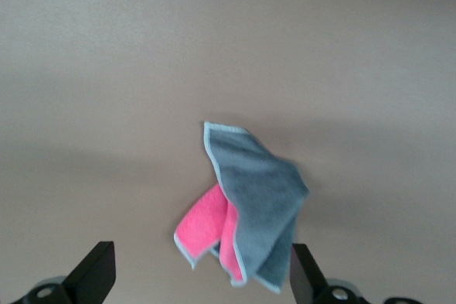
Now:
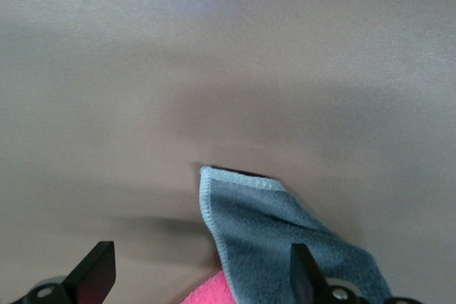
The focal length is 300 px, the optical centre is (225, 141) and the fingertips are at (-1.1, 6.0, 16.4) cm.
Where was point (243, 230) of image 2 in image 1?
[227, 156]
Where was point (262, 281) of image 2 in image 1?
[238, 181]
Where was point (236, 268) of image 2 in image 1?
[224, 176]
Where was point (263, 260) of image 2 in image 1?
[239, 171]
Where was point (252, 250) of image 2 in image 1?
[233, 166]
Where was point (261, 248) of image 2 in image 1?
[237, 165]
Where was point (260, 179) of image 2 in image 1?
[235, 128]
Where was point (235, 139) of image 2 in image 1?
[221, 107]
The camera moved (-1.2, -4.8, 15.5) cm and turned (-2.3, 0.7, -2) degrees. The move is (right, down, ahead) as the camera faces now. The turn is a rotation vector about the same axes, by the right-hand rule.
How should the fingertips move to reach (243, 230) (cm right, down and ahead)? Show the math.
In image 1: (227, 156)
Lens distortion: small
Corrected for the turn = (227, 156) rotated by (2.3, -0.7, 2) degrees = (223, 144)
Disparity in y = 144 - 230 = -86 px
Pixels from centre = 144 - 141 = 3 px
Depth = (focal length × move down - pixels from centre × move ahead) / disparity = (300 × (-4.8) - 3 × 15.5) / (-86) = (-1440 - 46.5) / (-86) = -1486.5 / (-86) = 17.3 cm
Right of the camera = (x - centre x) × depth / focal length = (243 - 225) × 17.3 / 300 = 1.0 cm
Down from the camera = (y - centre y) × depth / focal length = (230 - 141) × 17.3 / 300 = 5.1 cm
Offset = (right, down, depth) - fingertips = (1.0, 5.1, 17.3) - (-1.1, 6.0, 16.4) = (2.1, -0.9, 0.9) cm
If I closed now, would that point be between the fingertips? maybe
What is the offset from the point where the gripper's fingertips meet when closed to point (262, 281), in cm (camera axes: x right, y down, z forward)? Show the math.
In image 1: (238, 181)
Lens distortion: small
Corrected for the turn = (238, 181) rotated by (2.3, -0.7, 2) degrees = (233, 169)
Disparity in y = 169 - 281 = -112 px
Pixels from centre = 169 - 141 = 28 px
Depth = (focal length × move down - pixels from centre × move ahead) / disparity = (300 × (-4.8) - 28 × 15.5) / (-112) = (-1440 - 434) / (-112) = -1874 / (-112) = 16.7 cm
Right of the camera = (x - centre x) × depth / focal length = (262 - 225) × 16.7 / 300 = 2.1 cm
Down from the camera = (y - centre y) × depth / focal length = (281 - 141) × 16.7 / 300 = 7.8 cm
Offset = (right, down, depth) - fingertips = (2.1, 7.8, 16.7) - (-1.1, 6.0, 16.4) = (3.2, 1.8, 0.3) cm
If I closed now, would that point be between the fingertips? no
